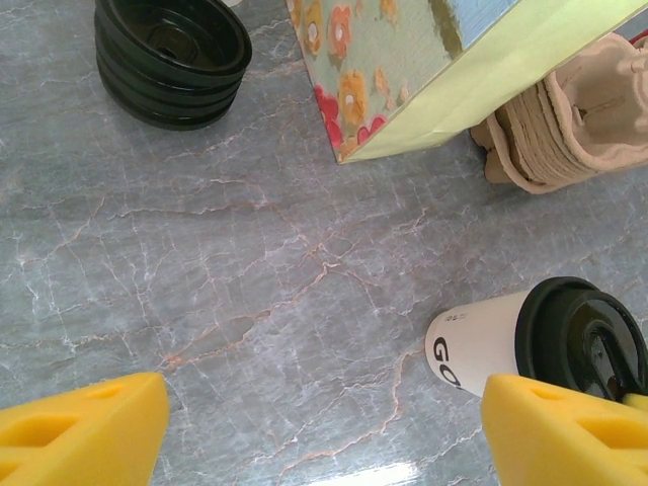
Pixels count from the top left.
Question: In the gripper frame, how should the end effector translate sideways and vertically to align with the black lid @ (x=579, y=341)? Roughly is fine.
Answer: right: 13 cm, then down: 6 cm

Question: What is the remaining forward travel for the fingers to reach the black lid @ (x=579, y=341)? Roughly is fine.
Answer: 9 cm

